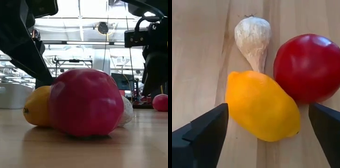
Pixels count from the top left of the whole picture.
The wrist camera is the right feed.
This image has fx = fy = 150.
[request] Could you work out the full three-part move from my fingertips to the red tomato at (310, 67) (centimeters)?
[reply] The fingertips need to go 3.8 cm to the right, 2.6 cm up and 2.9 cm forward.
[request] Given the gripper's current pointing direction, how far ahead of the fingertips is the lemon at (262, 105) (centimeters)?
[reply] Still 1.1 cm.
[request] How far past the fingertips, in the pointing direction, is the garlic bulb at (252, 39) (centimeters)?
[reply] 6.6 cm from the fingertips.
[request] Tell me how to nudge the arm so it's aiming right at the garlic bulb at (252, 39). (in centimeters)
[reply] It needs 1.1 cm to the left and 4.6 cm up.
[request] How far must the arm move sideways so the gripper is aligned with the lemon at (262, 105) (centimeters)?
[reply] Best guess: 0.4 cm to the left.
